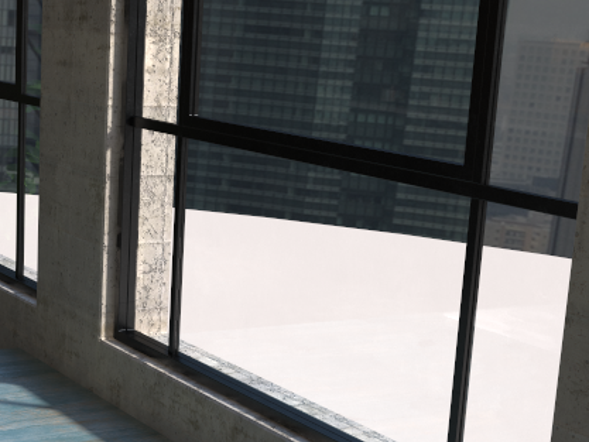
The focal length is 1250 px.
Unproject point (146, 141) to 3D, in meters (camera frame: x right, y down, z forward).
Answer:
(-0.41, -0.22, 3.53)

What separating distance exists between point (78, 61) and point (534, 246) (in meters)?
1.83

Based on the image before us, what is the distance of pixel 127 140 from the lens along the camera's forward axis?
3583 millimetres

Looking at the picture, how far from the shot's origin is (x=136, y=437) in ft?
10.9

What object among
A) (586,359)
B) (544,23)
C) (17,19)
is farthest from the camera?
(17,19)

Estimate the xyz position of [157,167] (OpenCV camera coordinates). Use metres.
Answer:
(-0.38, -0.15, 3.48)

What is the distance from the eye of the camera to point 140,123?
3.53 meters

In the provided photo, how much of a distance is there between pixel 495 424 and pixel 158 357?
131cm

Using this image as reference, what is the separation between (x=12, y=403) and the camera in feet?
11.6

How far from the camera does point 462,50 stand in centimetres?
245

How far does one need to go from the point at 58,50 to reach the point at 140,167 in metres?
0.52

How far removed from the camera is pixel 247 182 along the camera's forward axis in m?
3.10

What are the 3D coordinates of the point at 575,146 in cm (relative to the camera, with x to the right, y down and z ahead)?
(49, -13, 222)

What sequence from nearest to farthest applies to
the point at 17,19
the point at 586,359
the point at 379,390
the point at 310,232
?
the point at 586,359 < the point at 379,390 < the point at 310,232 < the point at 17,19

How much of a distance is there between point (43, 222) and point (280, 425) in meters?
1.35

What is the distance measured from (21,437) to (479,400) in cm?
138

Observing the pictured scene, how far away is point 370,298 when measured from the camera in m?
2.70

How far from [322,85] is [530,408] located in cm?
91

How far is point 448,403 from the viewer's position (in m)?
2.51

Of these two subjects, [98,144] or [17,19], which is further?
[17,19]

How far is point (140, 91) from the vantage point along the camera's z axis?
3542 mm

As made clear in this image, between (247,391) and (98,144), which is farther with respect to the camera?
(98,144)
